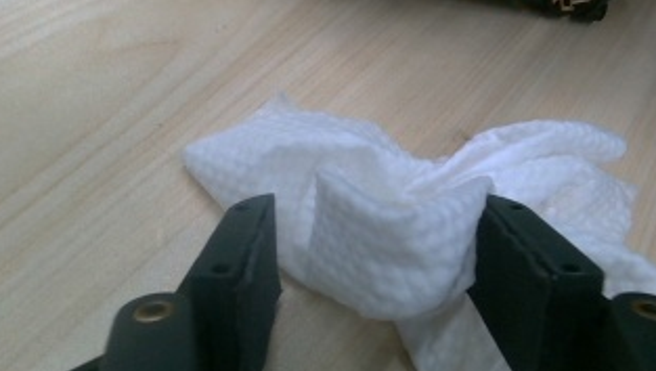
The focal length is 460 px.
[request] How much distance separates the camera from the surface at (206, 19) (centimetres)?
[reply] Estimated at 15.3 cm.
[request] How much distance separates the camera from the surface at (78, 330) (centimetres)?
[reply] Estimated at 10.2 cm.
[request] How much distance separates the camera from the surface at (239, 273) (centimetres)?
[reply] Estimated at 6.8 cm.
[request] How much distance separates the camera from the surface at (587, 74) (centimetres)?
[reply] Estimated at 17.4 cm.
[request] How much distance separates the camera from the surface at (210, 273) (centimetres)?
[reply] Estimated at 6.7 cm.
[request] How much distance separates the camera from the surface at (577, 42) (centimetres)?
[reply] Estimated at 18.2 cm.
